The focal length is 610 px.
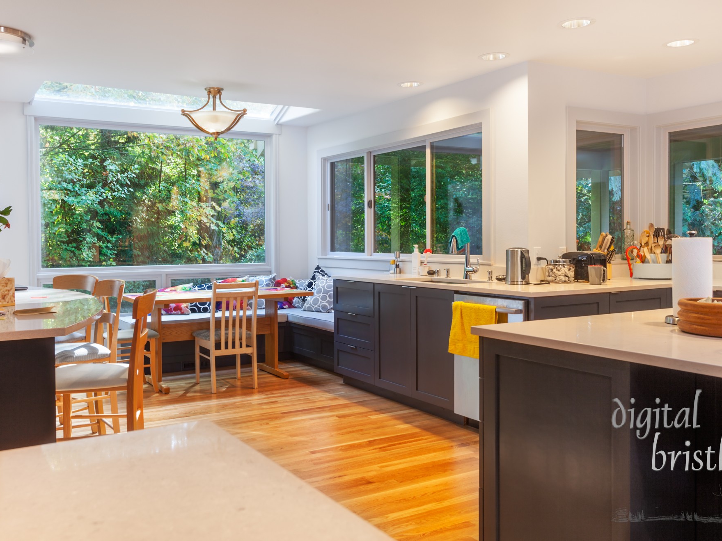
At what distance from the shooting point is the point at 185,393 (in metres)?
4.88

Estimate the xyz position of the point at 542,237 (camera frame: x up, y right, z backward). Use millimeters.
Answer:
(233, 1287, -4351)

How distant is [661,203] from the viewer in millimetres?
4710

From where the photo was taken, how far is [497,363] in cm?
203

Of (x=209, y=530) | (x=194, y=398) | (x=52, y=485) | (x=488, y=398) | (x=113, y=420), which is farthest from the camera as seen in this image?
(x=194, y=398)

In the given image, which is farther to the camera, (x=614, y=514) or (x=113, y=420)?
(x=113, y=420)

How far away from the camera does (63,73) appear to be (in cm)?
466

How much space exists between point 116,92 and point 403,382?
4044 millimetres

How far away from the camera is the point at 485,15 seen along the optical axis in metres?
3.44

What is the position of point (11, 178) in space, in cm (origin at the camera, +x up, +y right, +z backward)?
(84, -319, -560)

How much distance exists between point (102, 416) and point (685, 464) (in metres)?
2.37

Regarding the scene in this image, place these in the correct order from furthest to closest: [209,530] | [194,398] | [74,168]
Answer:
[74,168] → [194,398] → [209,530]

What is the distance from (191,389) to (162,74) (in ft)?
8.22

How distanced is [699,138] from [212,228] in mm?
4652

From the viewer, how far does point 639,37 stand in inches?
149

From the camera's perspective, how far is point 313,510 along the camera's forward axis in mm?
570

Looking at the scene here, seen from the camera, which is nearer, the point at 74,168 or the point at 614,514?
the point at 614,514

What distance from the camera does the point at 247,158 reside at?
6833 millimetres

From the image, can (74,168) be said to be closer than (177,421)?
No

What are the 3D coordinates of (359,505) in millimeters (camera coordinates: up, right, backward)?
(-1059, -6, -2754)

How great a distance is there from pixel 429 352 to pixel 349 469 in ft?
4.04

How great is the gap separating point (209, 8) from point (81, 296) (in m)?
1.69

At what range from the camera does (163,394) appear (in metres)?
4.85
